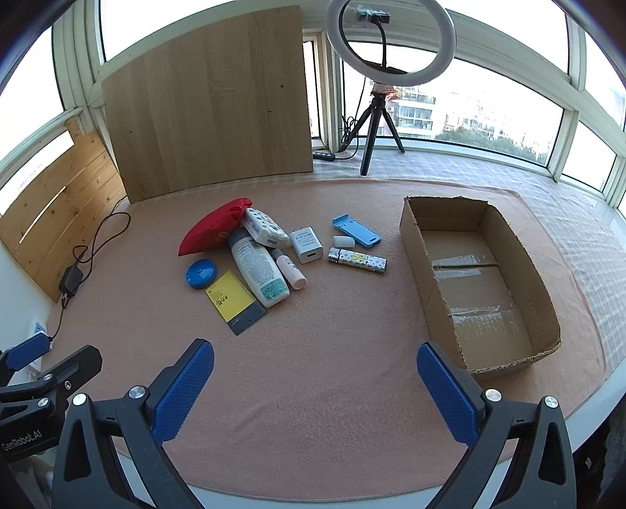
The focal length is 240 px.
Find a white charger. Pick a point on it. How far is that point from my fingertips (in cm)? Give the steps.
Where the fingertips would meet: pixel (316, 338), depth ≈ 12.9 cm
White charger: pixel (305, 244), depth ≈ 33.5 cm
Ahead = object depth − fingertip depth = 33.5 − 12.9 = 20.6 cm
Right of the fingertips ≈ -1.3 cm
Down from the fingertips ≈ -7.4 cm
Distance = √(ahead² + right² + down²) = √(20.6² + (-1.3)² + (-7.4)²) = 21.9 cm
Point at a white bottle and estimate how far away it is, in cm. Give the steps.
Location: (256, 268)
Opposite edges: (241, 275), (271, 257)
Apparent size = √((271 − 241)² + (275 − 257)²) = 35 px
Actual size ≈ 4.7 cm
Depth = focal length × actual size / apparent size = 240 × 4.7 / 35 = 32.2 cm
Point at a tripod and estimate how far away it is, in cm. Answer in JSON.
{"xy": [375, 119], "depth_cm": 44.0}
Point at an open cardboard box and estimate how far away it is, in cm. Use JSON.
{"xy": [520, 277], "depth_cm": 25.4}
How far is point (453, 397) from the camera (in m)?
0.068
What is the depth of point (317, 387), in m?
0.234
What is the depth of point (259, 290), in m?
0.296
